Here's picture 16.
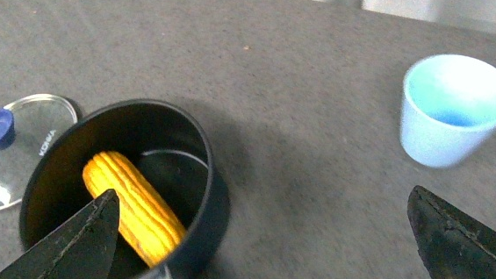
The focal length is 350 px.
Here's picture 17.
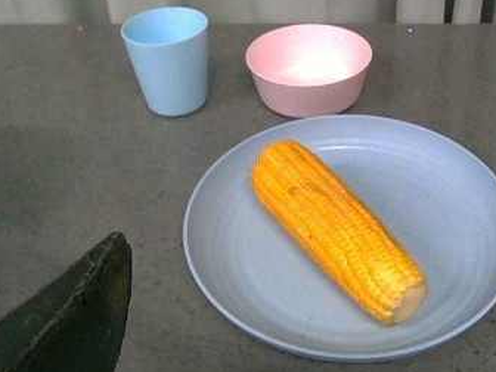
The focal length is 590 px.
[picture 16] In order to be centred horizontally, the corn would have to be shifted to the right.
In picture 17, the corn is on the right.
